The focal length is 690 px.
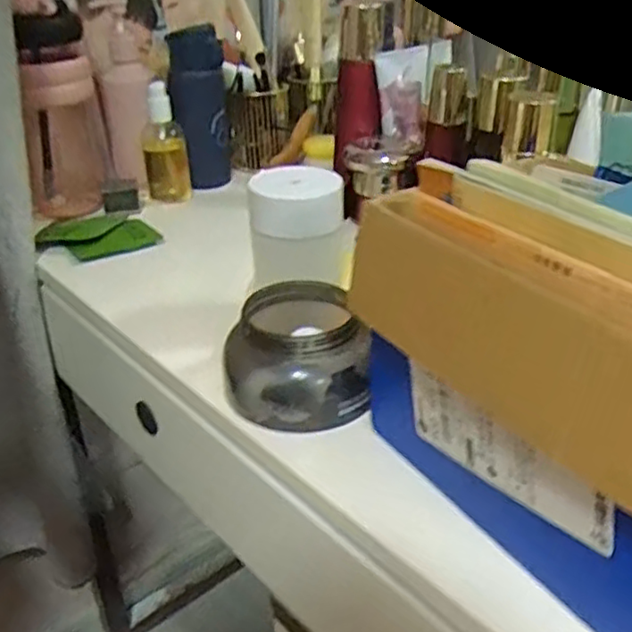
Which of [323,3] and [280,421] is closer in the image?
[280,421]

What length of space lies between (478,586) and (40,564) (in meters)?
0.78

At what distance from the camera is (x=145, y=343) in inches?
20.67

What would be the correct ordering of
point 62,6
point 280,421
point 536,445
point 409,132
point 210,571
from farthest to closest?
1. point 210,571
2. point 409,132
3. point 62,6
4. point 280,421
5. point 536,445

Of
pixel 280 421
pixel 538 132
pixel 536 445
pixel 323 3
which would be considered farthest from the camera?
pixel 323 3

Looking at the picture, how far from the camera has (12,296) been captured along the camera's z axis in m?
0.66

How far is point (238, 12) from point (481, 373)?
659 mm

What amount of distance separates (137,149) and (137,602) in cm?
76.3

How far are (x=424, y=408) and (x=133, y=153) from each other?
508 millimetres

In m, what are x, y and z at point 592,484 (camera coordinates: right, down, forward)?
(0.113, 0.069, 0.281)

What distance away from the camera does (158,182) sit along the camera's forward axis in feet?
2.51

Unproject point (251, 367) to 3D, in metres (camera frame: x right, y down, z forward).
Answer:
(-0.043, 0.034, 0.460)

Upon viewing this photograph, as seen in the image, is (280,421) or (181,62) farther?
(181,62)

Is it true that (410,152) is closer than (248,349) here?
No

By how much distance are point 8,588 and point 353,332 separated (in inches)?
29.86

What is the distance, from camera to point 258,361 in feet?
1.51

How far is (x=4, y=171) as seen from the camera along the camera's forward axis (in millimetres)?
596

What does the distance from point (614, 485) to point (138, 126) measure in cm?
63.5

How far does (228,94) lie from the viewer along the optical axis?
0.80 metres

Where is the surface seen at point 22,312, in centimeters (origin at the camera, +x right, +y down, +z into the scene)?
(-28.4, -0.3, 66.9)

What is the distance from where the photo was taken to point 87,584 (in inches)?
41.22

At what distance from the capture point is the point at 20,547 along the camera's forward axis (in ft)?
3.01

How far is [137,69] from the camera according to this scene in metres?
0.74
